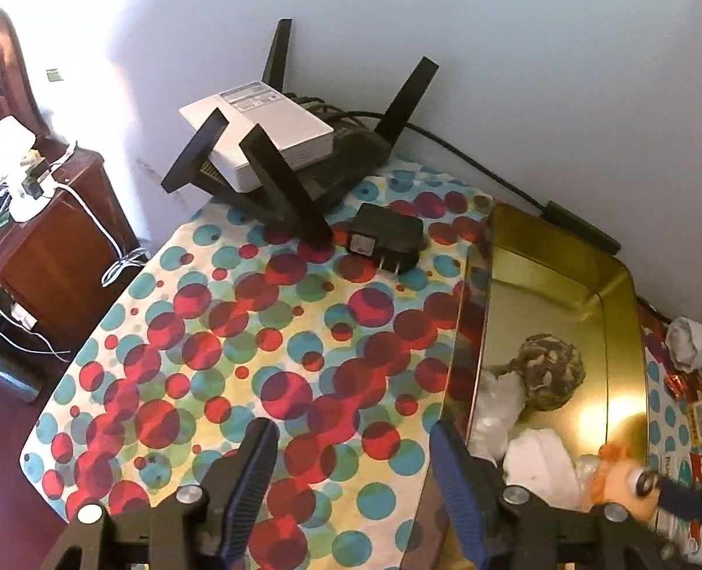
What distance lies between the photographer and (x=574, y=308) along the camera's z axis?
27.8cm

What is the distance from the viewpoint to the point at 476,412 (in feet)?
0.60

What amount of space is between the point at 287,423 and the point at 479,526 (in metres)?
0.16

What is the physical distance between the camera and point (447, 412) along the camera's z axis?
0.21 meters

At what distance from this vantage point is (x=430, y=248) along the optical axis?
296 millimetres

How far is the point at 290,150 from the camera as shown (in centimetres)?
25.0

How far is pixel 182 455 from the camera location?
0.18m

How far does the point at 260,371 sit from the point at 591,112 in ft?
1.16

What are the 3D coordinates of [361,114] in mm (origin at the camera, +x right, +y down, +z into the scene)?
(10, -167, 317)

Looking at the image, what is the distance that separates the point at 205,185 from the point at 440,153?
0.24 metres

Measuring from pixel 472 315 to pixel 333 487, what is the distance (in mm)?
141

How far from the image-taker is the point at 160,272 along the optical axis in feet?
0.82

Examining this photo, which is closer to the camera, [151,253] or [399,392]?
[399,392]

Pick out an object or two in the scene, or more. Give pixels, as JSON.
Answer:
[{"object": "toy", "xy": [624, 487]}, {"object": "router", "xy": [300, 163]}]

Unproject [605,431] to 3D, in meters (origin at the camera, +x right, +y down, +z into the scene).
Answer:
(0.209, 0.111, 0.215)

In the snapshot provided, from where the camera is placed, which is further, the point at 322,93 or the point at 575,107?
the point at 322,93

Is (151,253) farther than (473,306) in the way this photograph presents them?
Yes

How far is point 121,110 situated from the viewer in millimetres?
497
